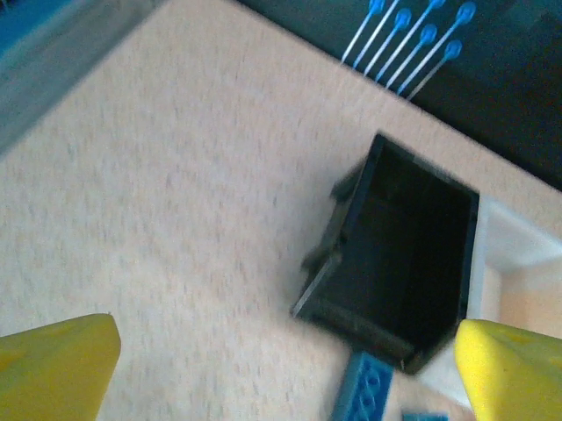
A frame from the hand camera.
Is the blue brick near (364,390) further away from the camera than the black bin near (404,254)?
nope
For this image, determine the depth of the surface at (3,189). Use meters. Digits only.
0.269
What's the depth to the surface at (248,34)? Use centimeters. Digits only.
43.6
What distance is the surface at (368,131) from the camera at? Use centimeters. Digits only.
43.3
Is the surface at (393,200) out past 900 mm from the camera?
nope
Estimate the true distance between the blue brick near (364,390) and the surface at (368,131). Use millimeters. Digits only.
296
